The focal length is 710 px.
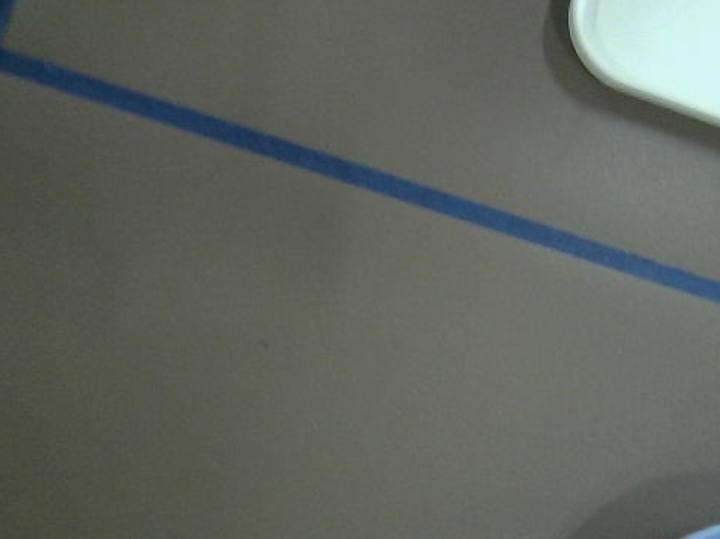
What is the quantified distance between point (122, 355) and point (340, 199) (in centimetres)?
11.4

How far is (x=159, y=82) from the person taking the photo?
317mm

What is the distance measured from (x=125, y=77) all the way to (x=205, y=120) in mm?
38

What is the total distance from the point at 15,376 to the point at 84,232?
0.214 ft

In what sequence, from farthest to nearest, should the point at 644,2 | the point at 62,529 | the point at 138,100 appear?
1. the point at 644,2
2. the point at 138,100
3. the point at 62,529

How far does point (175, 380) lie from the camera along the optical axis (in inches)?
11.90

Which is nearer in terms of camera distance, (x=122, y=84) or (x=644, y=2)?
(x=122, y=84)

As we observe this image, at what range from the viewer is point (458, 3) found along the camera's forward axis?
331 millimetres

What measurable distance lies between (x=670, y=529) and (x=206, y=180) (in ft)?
0.854

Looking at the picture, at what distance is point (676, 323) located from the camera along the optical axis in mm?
321

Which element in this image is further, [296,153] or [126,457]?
[296,153]

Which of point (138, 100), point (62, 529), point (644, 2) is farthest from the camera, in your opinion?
point (644, 2)

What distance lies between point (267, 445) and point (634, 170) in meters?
0.211

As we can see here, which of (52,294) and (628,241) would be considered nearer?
(52,294)

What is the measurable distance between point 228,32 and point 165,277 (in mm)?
113

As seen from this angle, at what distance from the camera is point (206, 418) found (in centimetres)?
30.1

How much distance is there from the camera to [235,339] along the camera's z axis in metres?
0.306

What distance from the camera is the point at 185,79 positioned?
31.8cm

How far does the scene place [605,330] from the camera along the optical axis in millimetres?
318

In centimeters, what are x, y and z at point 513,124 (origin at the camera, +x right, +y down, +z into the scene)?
(7.1, -6.7, 32.7)

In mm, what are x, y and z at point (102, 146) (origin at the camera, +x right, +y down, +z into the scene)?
(-110, -53, 312)

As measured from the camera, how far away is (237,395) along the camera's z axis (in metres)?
0.303

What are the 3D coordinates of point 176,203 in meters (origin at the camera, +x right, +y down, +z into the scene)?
(-0.079, -0.028, 0.311)
